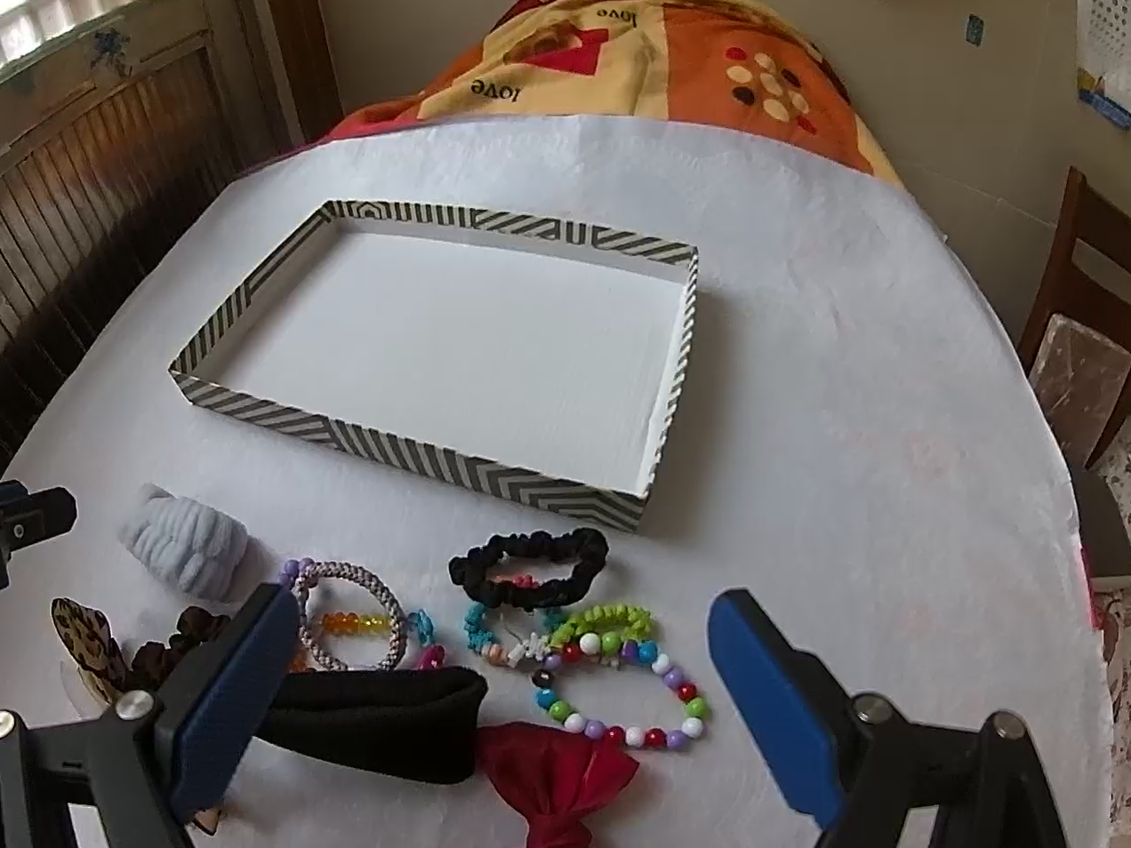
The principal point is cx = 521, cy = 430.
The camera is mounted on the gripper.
<question>Give me the signed offset of the black scrunchie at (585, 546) from the camera along each of the axes x forward, y left, z up, in centimetres.</question>
<answer>(25.0, -4.0, -4.9)</answer>
